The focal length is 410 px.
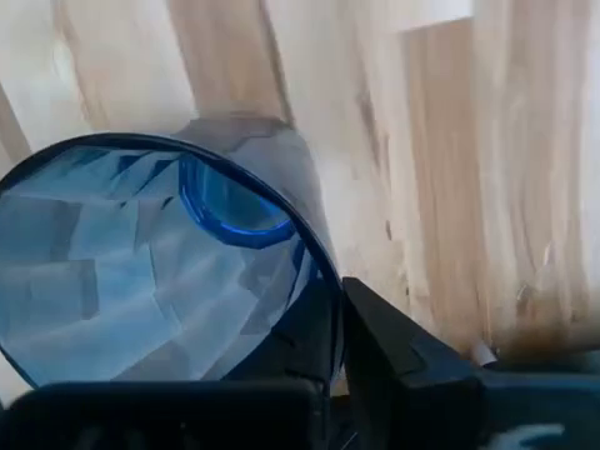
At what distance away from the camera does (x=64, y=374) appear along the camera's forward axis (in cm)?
11.5

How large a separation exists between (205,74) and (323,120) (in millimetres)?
60

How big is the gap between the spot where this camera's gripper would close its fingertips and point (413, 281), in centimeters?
13.3

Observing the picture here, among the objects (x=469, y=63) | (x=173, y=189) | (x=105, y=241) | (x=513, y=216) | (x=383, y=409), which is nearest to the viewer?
(x=383, y=409)

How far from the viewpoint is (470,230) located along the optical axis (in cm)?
21.9

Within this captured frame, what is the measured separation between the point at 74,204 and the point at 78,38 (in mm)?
105

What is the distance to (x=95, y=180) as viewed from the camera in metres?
0.13

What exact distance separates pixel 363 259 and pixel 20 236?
0.16 meters

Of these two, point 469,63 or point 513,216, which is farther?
point 513,216

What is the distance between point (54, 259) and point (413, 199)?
0.16 meters

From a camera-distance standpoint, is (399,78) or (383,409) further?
(399,78)

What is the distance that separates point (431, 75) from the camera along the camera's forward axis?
7.50 inches

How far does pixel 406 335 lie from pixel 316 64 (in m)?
0.15

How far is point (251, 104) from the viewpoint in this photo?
0.20 meters

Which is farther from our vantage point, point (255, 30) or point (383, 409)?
point (255, 30)

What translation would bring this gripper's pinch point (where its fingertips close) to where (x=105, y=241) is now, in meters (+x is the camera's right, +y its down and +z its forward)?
(-0.075, -0.013, 0.026)

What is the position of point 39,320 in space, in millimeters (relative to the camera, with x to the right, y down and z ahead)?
(-76, 28, 118)

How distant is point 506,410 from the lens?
3.6 centimetres

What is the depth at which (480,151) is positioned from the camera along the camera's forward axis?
0.667 feet

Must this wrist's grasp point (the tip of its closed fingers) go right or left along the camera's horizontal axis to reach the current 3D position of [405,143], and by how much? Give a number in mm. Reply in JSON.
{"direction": "right", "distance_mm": 43}

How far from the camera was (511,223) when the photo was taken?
0.22 m

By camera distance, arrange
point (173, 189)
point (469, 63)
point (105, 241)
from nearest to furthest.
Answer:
point (105, 241) → point (173, 189) → point (469, 63)

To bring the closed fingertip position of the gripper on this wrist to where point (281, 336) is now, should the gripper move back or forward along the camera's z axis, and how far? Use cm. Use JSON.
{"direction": "back", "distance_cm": 3.8}

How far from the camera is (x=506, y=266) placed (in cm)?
22.7

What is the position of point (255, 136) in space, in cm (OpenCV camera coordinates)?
(-2.0, -4.0, 18.4)

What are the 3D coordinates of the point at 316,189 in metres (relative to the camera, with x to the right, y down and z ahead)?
(0.009, -0.018, 0.210)

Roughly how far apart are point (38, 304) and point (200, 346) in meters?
0.05
